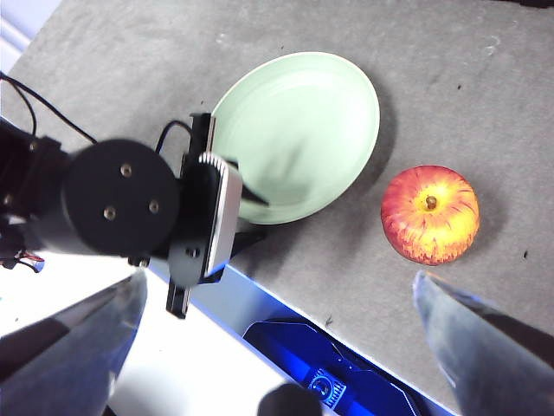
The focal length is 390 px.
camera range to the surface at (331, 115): 0.415 meters
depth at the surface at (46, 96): 0.659 meters
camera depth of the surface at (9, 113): 0.686 meters
